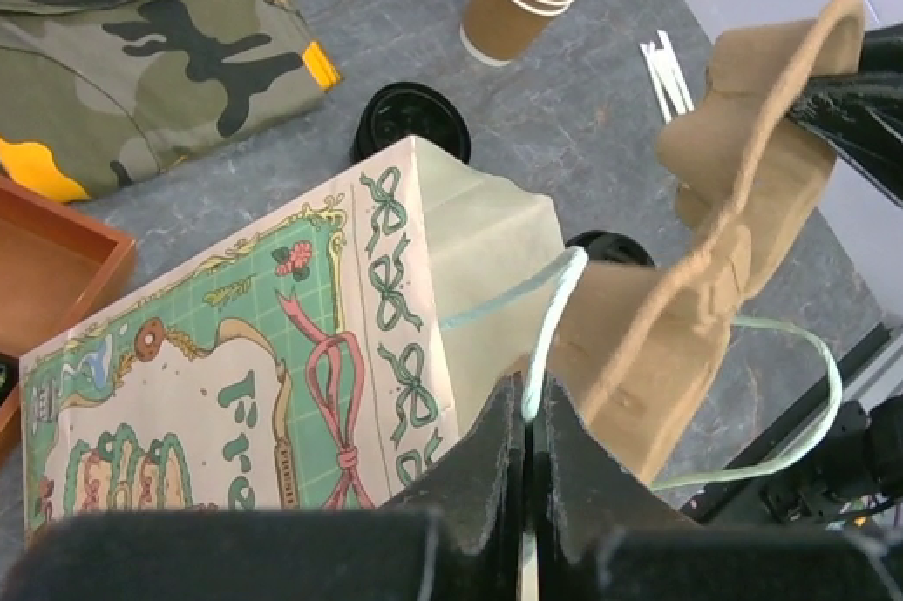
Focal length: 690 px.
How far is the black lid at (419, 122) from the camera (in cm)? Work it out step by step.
True span ≈ 8.7 cm
Endpoints: (359, 122), (464, 122)
Span in the image = 464 − 359 = 105 px
Distance = focal length × true span ÷ span in the image = 690 × 8.7 ÷ 105 = 57.2 cm
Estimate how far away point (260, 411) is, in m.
0.25
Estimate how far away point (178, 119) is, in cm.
46.8
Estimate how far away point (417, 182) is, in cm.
23.5
